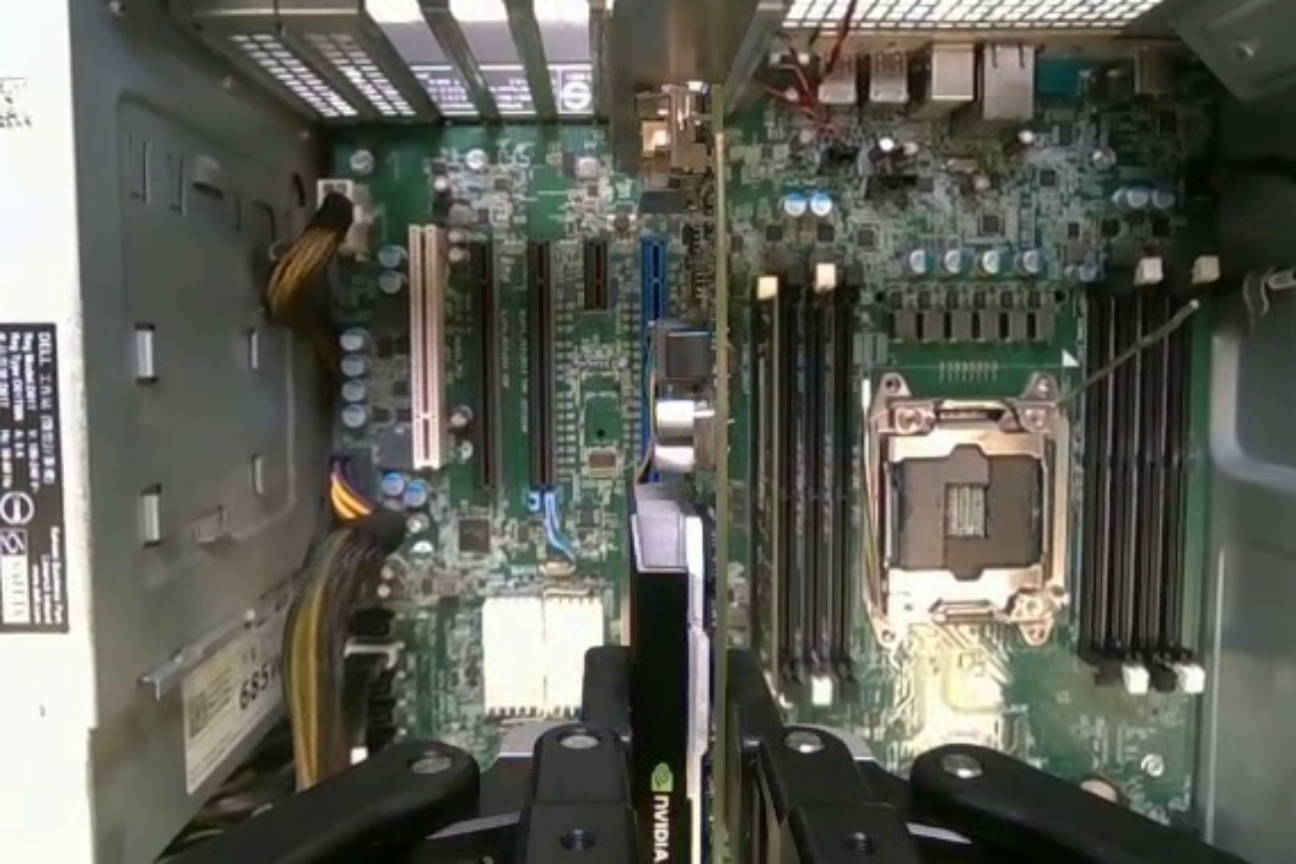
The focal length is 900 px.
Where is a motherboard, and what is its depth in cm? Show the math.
Location: (949, 562)
Opposite edges: (335, 432), (1202, 438)
Size in pixels = √((1202 - 335)² + (438 - 432)²) = 867 px
True size ≈ 32.0 cm
Distance from the camera = focal length · true size / size in pixels = 900 · 32.0 / 867 = 33.2 cm
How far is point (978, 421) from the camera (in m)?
0.33
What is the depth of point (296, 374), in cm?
30.4
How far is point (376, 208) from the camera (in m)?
0.32
